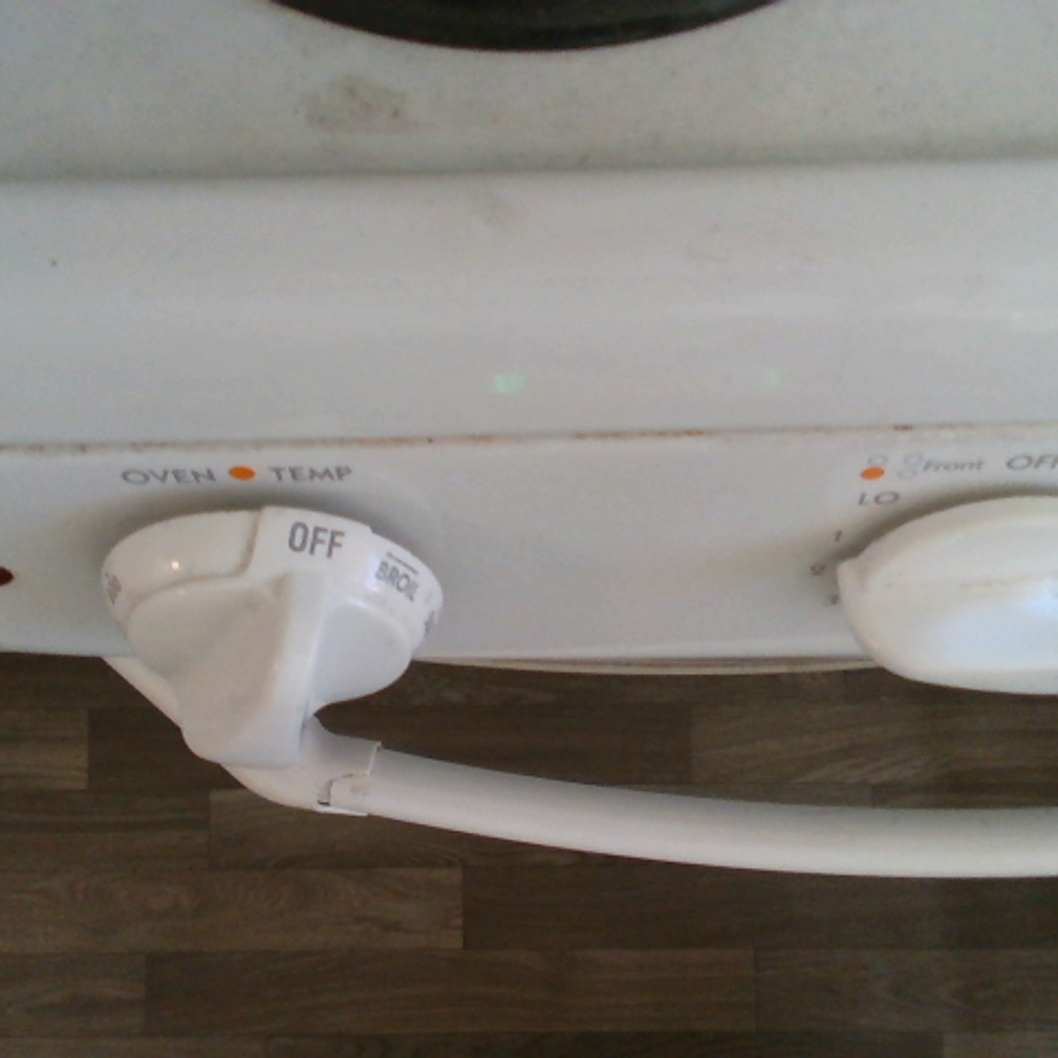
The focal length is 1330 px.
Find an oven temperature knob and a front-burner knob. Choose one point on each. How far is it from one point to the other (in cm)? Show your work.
Oven temperature knob: pixel (272, 607), depth ≈ 21.4 cm
Front-burner knob: pixel (997, 591), depth ≈ 22.7 cm
Difference in the image plane ≈ 12.1 cm
Depth difference = 22.7 - 21.4 = 1.3 cm
Straight-line distance = √(difference in the image plane² + depth difference²) = √(12.1² + 1.3²) = 12.2 cm
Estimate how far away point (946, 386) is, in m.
0.202
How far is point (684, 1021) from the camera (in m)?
1.160
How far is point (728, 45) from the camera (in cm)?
20.1
